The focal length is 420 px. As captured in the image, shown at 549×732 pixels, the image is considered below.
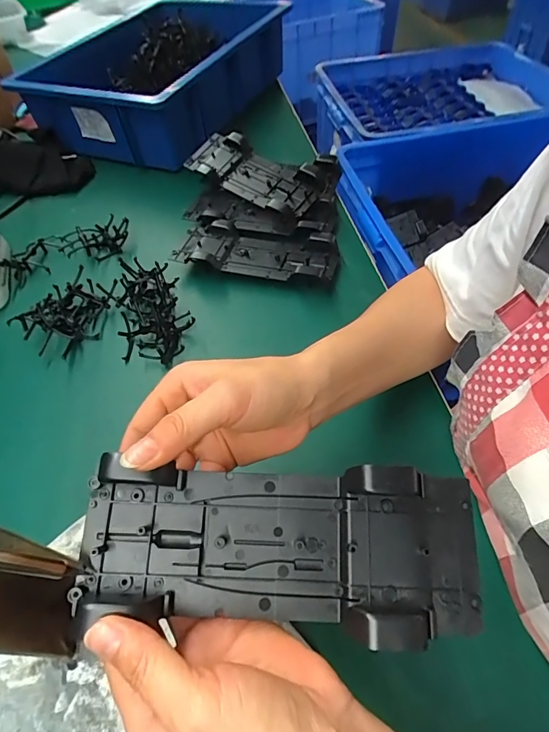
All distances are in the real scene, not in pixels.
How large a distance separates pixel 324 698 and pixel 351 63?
156.3cm

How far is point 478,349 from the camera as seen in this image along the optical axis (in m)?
0.262

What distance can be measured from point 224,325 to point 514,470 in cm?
32.1

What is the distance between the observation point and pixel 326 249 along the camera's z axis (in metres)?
0.490

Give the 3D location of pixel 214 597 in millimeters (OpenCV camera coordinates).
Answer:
(-29, 113, 203)

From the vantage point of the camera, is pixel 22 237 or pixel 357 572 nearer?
pixel 357 572

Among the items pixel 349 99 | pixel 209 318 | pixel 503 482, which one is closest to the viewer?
pixel 503 482

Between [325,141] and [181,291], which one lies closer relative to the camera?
[181,291]

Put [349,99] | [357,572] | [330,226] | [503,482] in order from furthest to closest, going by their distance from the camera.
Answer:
1. [349,99]
2. [330,226]
3. [503,482]
4. [357,572]

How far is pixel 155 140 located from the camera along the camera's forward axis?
648mm

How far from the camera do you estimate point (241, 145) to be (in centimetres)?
58.6

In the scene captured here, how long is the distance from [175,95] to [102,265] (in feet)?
0.887

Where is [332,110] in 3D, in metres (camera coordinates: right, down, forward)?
(0.160, -0.712, 1.159)

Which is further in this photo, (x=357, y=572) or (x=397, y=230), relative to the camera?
(x=397, y=230)

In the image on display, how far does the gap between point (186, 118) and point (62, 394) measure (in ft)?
1.514

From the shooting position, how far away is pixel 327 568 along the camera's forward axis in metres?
0.208

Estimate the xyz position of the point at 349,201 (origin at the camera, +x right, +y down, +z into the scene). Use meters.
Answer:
(0.165, -0.361, 0.917)

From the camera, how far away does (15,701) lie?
0.268 metres

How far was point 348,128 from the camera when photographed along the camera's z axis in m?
1.090

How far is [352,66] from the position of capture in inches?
50.63

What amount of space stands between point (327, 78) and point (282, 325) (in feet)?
3.732

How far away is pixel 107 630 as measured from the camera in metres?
0.173

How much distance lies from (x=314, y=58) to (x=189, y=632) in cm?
200.8
